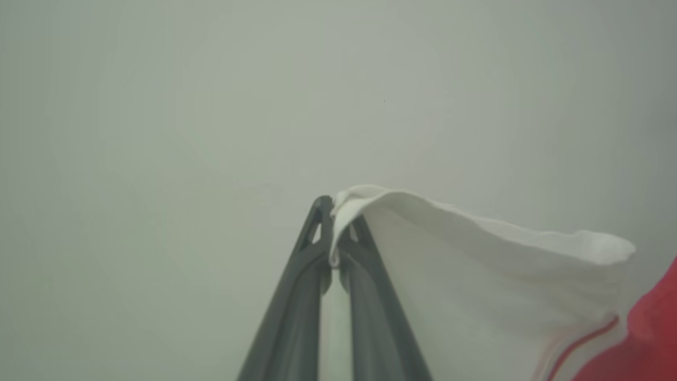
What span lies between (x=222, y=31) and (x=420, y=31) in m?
0.28

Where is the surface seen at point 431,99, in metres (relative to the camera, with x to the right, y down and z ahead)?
(0.136, -0.134, 0.421)

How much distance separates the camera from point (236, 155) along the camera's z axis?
1.282 ft

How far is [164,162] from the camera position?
381 millimetres

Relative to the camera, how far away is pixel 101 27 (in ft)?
1.20

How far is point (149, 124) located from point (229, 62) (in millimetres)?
131

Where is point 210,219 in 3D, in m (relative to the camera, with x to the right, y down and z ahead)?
(-0.169, 0.037, 0.393)

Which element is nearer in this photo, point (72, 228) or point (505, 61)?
point (72, 228)

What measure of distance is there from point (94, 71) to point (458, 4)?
0.51 m

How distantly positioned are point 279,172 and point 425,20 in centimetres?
30.7

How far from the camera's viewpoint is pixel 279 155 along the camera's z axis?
399 mm

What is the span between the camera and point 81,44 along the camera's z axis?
36.3 centimetres

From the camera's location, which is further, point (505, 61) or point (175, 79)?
point (505, 61)

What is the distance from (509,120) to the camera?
16.92 inches

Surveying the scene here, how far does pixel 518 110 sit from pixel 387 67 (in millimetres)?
209

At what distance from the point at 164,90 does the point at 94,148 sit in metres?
0.12

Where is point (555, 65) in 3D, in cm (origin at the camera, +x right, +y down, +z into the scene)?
(32.7, -18.9, 41.7)

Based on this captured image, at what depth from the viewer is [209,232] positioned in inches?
15.51

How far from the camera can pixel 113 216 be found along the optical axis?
0.37m

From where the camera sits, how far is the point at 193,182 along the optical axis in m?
0.39
